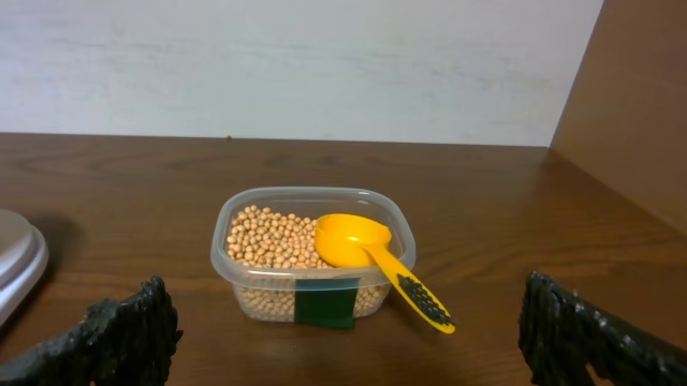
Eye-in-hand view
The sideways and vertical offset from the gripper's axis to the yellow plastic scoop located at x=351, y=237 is 0.8 cm to the right and 8.3 cm down.
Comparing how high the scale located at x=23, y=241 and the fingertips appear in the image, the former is higher.
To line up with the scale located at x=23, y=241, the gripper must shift left.
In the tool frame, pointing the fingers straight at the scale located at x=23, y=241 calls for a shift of 26.6 cm to the left and 8.7 cm down.
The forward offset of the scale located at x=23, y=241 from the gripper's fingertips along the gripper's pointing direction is 17.1 cm.
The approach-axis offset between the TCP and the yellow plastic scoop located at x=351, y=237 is 17.4 cm.
